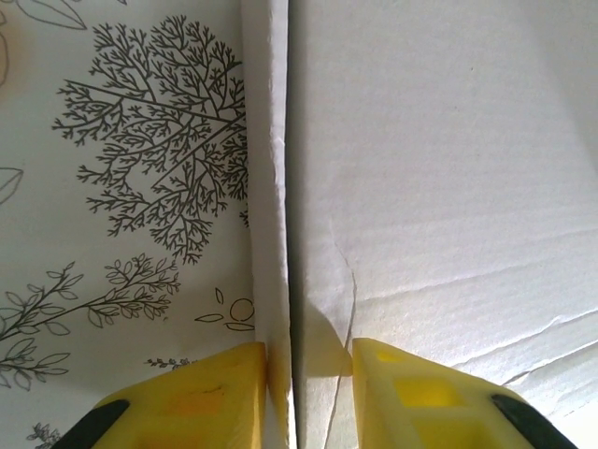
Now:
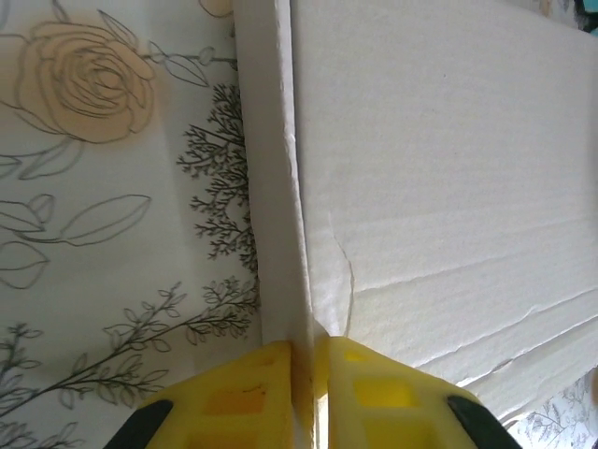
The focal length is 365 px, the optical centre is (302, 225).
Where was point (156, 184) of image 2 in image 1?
[28, 155]
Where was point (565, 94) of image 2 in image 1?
out of view
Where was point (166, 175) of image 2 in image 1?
[40, 143]
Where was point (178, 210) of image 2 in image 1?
[62, 182]
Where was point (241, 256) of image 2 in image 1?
[152, 231]
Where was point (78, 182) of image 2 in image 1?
out of view
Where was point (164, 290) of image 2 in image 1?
[55, 271]
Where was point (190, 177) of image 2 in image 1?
[73, 143]
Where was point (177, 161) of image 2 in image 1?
[53, 125]
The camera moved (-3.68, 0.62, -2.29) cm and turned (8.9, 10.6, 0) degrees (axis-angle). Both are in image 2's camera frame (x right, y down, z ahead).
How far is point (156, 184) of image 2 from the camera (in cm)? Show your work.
In image 1: (28, 155)
Lens distortion: small
Without the rotation = (28, 155) rotated by (-8.9, -10.6, 0) degrees = (-89, 205)
Shift in x = -89 - 156 = -245 px
Pixels from centre = -89 - 302 = -391 px
Depth = (focal length * move right - pixels from centre * move ahead) / shift = (365 * (-3.68) - (-391) * (-2.29)) / (-245) = (-1343.2 - 895.39) / (-245) = -2238.59 / (-245) = 9.1 cm
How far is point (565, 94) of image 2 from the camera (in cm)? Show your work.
In image 1: out of view, so can't triangulate
Estimated depth ~ 22.3 cm
